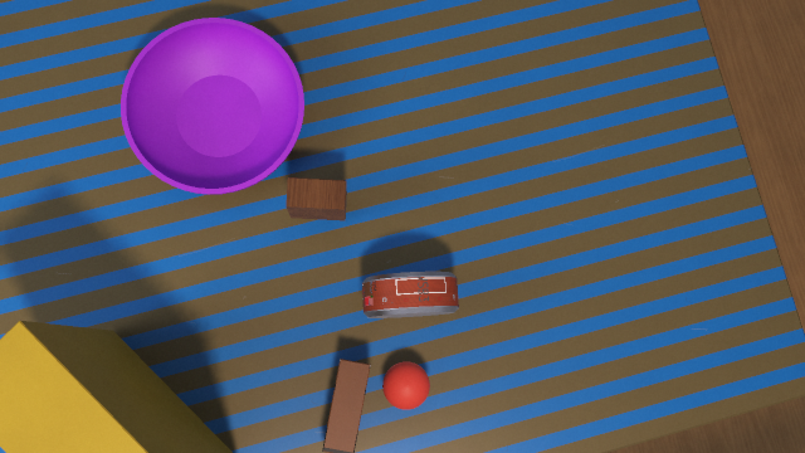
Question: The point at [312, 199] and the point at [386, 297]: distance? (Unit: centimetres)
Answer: 10.8 cm

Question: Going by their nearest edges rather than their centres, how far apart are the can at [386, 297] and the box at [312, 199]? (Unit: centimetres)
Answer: 6.1 cm

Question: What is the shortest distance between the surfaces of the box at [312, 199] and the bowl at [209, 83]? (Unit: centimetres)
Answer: 1.8 cm

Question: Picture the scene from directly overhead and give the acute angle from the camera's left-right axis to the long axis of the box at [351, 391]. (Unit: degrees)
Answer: 80 degrees

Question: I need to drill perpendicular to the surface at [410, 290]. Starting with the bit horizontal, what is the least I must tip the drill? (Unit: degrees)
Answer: 87 degrees

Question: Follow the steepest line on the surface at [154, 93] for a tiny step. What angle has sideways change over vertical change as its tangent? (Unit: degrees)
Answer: 54 degrees

